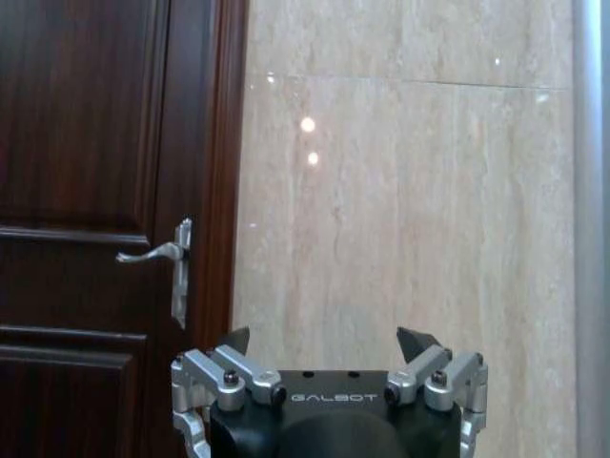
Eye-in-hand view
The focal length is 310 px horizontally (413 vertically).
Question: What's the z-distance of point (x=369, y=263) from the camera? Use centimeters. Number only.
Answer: 46.1

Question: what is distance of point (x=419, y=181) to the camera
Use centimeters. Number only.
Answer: 46.6

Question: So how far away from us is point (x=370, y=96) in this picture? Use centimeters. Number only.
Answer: 47.8

